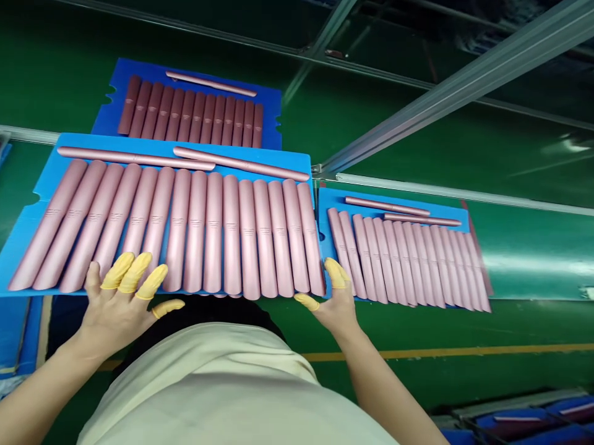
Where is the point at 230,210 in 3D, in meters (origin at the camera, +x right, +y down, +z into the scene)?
(-0.113, -0.027, 0.326)

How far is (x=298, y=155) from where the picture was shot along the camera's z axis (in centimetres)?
43.0

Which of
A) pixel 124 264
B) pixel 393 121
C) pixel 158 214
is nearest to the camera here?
pixel 124 264

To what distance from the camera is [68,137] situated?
22.5 cm

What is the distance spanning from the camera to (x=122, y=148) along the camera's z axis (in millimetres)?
257

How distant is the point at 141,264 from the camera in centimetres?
18.0

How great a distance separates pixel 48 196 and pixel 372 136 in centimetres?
58.9

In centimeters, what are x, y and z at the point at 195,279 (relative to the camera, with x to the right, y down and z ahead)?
(-14.5, 11.3, 26.1)

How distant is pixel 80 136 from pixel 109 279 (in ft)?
1.11

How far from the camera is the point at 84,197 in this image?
214mm

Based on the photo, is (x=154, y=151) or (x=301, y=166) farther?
(x=301, y=166)

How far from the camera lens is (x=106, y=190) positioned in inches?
9.24

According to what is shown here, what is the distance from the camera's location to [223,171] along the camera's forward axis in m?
0.34

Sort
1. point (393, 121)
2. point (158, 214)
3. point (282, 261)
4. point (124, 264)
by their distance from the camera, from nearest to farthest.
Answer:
point (124, 264), point (158, 214), point (282, 261), point (393, 121)

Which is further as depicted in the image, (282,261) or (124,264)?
(282,261)

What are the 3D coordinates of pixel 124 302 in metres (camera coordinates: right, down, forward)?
(-0.182, 0.119, 0.168)

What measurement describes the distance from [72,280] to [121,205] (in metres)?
0.15

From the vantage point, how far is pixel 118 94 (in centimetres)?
36.4

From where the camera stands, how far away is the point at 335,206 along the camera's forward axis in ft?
1.90

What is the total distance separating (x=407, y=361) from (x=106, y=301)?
2.16m

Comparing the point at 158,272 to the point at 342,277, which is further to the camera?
the point at 342,277

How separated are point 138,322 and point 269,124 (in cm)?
66.4

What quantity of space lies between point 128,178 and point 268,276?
324 millimetres
